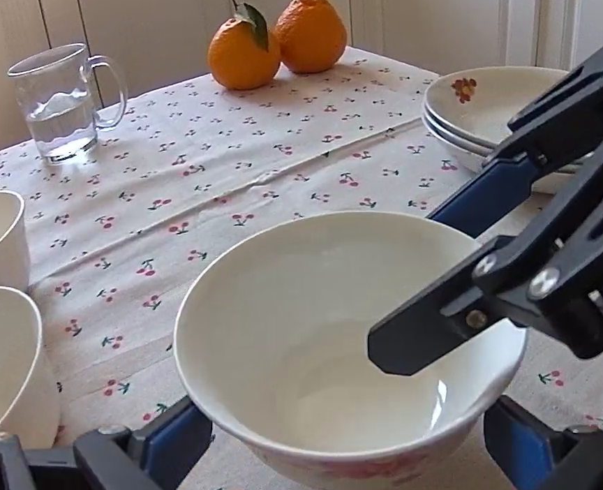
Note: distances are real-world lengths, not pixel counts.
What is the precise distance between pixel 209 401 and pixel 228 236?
0.617 ft

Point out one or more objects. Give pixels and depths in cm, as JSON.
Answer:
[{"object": "cherry-print tablecloth", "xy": [216, 172], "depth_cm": 39.3}, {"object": "white bowl", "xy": [328, 326], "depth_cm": 19.9}]

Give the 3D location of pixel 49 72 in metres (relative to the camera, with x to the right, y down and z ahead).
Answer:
(-0.221, -0.151, 0.399)

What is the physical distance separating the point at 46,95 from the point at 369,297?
365 mm

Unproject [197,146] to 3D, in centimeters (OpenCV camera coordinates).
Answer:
(-9.0, -8.4, 43.7)

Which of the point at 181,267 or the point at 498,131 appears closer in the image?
the point at 181,267

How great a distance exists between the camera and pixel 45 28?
3.267ft

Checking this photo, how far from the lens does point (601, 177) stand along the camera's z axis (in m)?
0.097

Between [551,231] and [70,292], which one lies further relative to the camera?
[70,292]

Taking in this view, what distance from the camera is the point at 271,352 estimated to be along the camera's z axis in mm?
190

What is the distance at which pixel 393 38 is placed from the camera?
1.338 m

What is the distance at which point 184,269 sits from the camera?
0.299 m

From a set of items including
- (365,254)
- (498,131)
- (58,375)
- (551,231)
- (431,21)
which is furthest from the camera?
(431,21)

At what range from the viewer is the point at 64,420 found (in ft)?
0.707

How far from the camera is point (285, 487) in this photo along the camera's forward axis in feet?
0.600

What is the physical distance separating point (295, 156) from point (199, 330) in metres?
0.259

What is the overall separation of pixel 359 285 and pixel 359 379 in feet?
0.119

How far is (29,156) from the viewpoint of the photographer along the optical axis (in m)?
0.478
